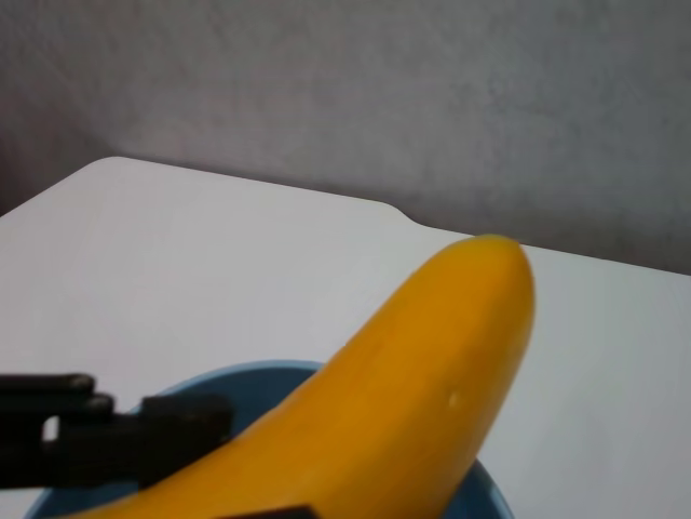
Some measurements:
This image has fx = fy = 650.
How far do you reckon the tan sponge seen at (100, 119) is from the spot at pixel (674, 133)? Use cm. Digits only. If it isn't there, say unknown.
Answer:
unknown
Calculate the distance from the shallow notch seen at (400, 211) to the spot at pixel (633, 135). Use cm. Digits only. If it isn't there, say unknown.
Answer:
21.3
